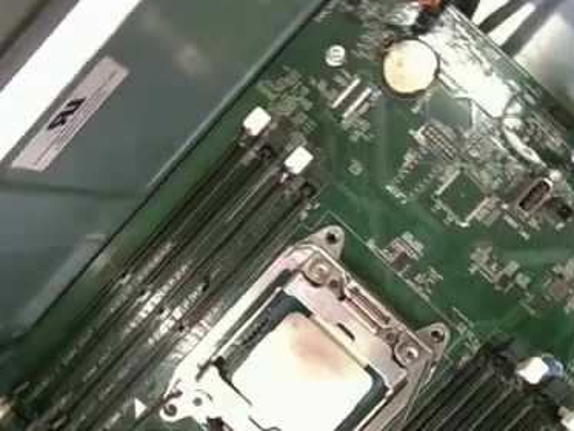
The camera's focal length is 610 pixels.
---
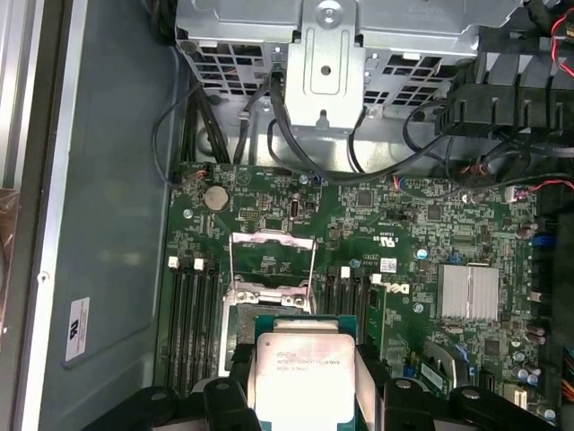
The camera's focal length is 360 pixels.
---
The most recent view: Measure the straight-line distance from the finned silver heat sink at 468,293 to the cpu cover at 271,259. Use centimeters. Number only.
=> 15.8
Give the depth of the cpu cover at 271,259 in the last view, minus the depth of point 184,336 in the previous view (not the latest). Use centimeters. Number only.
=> 5.6
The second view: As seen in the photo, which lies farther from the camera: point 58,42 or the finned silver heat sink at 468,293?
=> finned silver heat sink at 468,293
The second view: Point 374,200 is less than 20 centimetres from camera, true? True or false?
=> False
